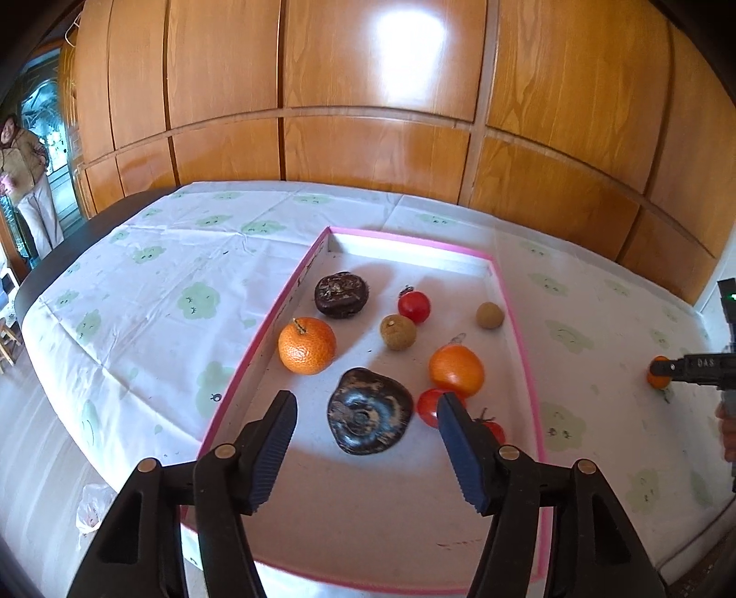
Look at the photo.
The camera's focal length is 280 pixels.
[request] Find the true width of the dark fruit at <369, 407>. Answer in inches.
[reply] about 1.8 inches
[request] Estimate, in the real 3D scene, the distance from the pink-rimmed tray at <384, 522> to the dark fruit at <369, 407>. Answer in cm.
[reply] about 6.8 centimetres
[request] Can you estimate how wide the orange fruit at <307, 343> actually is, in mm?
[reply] about 38 millimetres
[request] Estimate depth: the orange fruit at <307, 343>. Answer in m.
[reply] about 0.174 metres
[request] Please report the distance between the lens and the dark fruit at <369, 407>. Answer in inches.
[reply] about 5.8 inches
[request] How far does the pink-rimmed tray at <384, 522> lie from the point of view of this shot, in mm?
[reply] about 128 millimetres
